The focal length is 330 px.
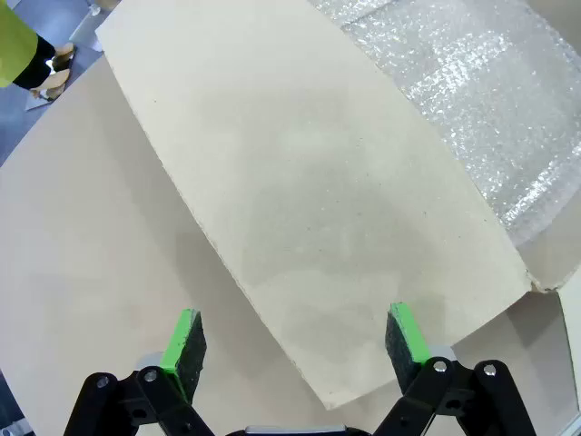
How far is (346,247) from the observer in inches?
6.17

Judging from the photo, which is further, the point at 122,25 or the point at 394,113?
the point at 122,25

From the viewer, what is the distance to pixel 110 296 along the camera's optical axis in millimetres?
257

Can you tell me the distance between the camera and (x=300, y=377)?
0.768ft

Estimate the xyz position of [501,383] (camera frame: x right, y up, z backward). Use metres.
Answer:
(0.065, -0.049, -0.078)

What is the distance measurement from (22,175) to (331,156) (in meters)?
0.35

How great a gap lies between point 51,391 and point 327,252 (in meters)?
0.34

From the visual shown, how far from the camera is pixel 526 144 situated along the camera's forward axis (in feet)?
0.72

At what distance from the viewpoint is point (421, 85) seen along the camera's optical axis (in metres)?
0.24

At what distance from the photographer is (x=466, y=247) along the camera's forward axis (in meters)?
0.14

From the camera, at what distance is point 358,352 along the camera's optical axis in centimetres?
15.7

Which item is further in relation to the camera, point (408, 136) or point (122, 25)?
point (122, 25)

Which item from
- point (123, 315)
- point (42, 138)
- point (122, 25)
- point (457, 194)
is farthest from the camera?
point (42, 138)

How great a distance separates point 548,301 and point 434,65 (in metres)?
0.22

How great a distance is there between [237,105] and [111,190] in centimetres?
16.8

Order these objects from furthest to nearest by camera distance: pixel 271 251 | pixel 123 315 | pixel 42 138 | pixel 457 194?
pixel 42 138, pixel 123 315, pixel 271 251, pixel 457 194

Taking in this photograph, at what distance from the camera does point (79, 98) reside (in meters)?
0.28

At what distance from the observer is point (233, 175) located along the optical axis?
0.568ft

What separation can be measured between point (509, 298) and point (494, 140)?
151mm

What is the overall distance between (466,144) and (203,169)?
0.20m

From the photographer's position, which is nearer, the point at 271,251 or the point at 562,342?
the point at 271,251

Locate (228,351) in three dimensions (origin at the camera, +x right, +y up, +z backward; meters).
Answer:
(-0.049, -0.101, -0.242)

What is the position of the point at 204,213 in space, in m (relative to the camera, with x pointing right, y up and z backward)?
(-0.048, 0.006, -0.179)
